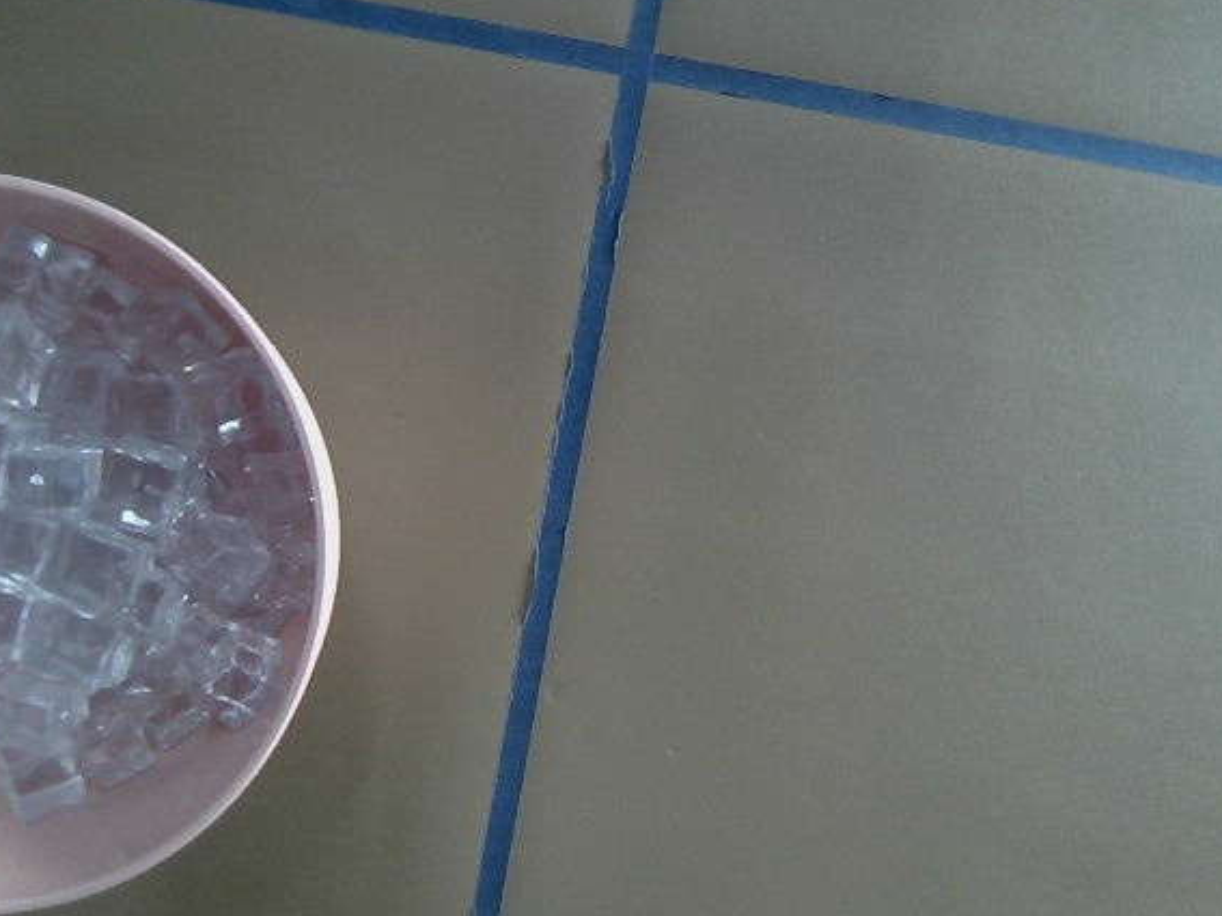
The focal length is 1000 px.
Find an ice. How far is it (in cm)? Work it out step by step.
Pixel: (220, 559)
Edge pixels: (177, 531), (259, 583)
Size in the image = √((259 - 177)² + (583 - 531)²) = 97 px
Actual size ≈ 3.0 cm
Depth = focal length · actual size / size in the image = 1000 · 3.0 / 97 = 30.9 cm
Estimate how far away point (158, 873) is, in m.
0.369
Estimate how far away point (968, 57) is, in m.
0.362
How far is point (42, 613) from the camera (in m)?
0.305
